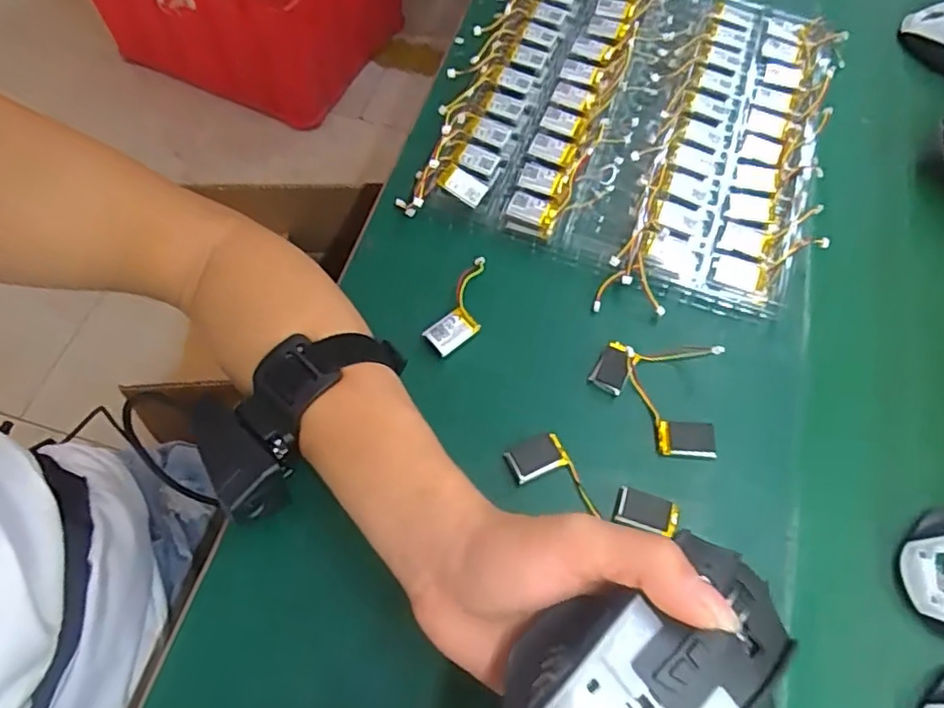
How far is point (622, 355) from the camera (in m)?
0.371
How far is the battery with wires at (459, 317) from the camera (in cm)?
39.9
